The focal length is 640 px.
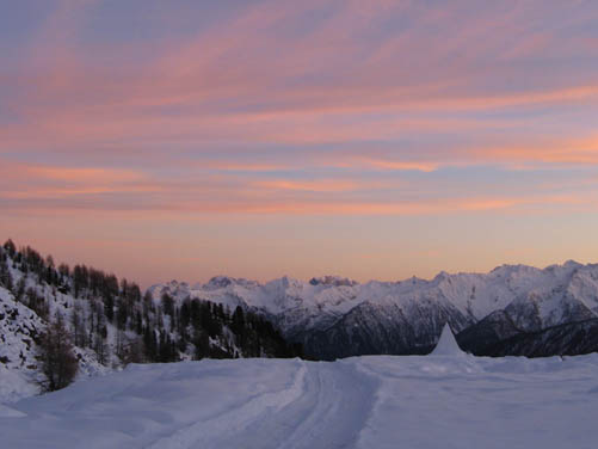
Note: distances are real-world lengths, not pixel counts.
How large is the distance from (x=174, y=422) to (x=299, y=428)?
4112 millimetres

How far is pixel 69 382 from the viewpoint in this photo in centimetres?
6731

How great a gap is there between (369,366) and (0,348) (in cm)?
4847

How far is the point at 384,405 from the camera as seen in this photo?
25975 mm

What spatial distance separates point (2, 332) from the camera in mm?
78325

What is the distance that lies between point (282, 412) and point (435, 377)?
14.6m

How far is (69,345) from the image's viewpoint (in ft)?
239

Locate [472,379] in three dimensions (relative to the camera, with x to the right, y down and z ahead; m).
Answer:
(9.81, 8.72, 35.81)

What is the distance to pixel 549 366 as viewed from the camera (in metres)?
41.8

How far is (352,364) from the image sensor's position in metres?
44.0

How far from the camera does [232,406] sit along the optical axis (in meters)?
24.9

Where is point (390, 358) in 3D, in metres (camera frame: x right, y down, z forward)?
(7.38, 10.70, 50.90)

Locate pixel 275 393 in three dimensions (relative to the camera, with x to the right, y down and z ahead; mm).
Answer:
(-1018, 7431, 28380)

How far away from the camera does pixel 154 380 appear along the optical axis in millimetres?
34559

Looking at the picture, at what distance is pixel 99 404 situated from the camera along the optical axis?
25.1 meters

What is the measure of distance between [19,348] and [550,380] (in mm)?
64026
